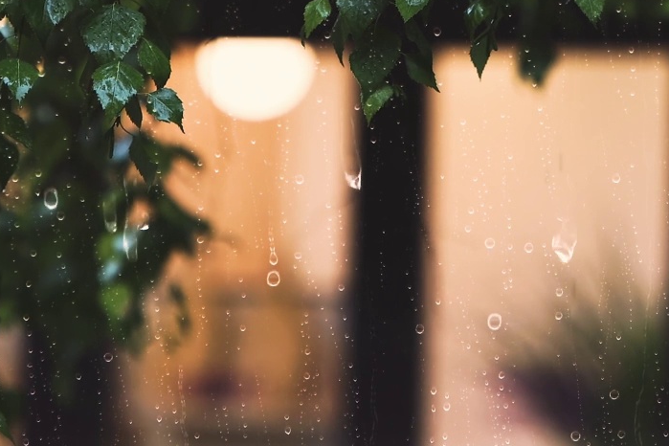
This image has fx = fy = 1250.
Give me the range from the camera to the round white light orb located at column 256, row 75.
about 3611 mm
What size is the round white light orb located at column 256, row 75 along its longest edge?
about 340 mm
